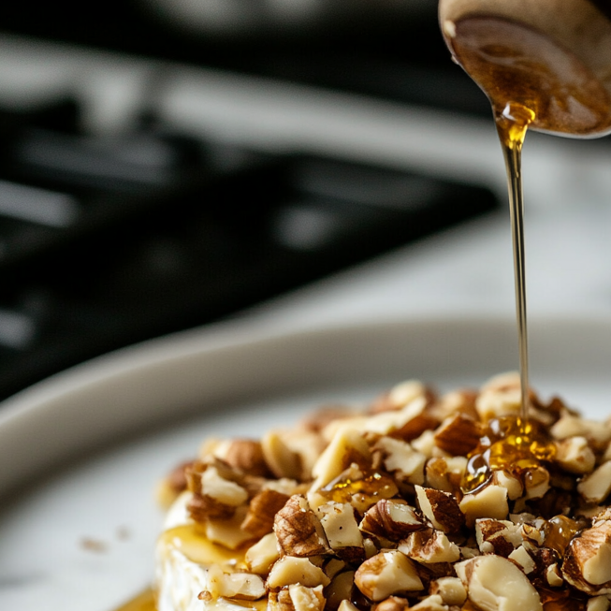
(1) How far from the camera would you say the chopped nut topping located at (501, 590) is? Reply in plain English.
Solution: The z-distance from the camera to the chopped nut topping located at (501, 590) is 313 mm.
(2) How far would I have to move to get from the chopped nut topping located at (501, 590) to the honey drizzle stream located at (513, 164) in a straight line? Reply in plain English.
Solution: The honey drizzle stream located at (513, 164) lies at a distance from the chopped nut topping located at (501, 590) of about 73 mm.
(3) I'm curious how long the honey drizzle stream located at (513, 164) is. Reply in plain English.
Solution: A ruler laid along the honey drizzle stream located at (513, 164) would read about 53 mm.
